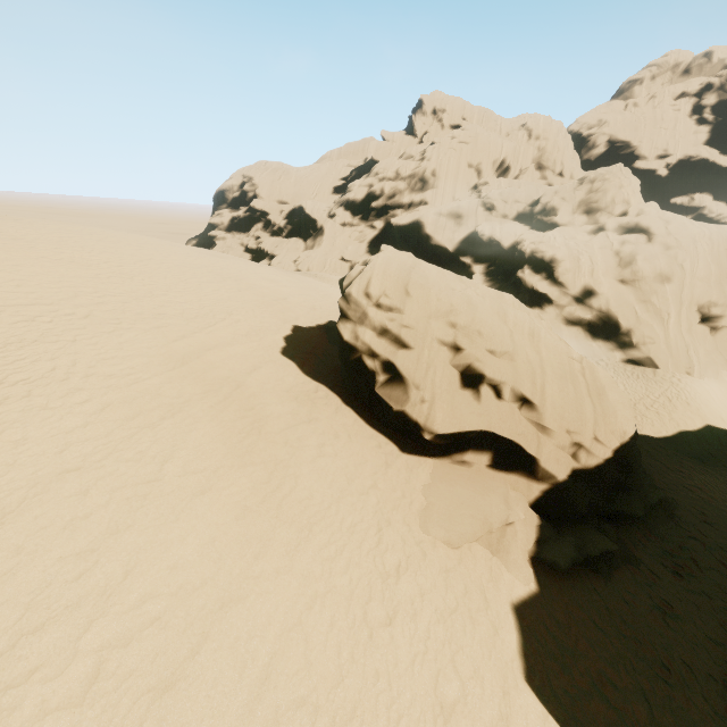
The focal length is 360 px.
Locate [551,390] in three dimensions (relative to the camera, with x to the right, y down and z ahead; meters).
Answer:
(4.73, 0.67, 9.14)

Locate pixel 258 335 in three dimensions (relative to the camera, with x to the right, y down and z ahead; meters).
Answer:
(-3.69, -0.98, 12.76)

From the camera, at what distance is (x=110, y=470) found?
587 cm

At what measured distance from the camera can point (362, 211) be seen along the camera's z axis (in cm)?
4931

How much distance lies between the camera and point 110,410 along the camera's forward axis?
22.9 feet

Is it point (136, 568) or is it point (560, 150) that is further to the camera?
point (560, 150)

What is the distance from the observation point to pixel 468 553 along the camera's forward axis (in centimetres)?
708

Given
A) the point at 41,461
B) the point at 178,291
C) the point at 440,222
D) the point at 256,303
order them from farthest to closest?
the point at 440,222, the point at 256,303, the point at 178,291, the point at 41,461

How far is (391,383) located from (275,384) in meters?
3.27

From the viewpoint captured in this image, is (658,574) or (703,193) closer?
(658,574)

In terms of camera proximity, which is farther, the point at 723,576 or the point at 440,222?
the point at 440,222

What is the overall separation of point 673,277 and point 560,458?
22128 millimetres

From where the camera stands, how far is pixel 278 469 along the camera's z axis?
23.9ft

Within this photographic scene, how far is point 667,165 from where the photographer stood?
60.0m

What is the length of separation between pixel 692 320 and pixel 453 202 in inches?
1063

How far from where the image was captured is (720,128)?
58.9 metres

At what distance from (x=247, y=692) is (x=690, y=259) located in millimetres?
31556

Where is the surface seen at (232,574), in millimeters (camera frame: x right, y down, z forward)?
(-1875, 3012, 5195)

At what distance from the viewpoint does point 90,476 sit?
567 centimetres

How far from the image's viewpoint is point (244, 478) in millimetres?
6754

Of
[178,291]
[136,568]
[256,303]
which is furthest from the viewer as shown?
[256,303]

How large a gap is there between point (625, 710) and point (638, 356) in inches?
809

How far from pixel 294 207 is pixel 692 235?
46413 millimetres
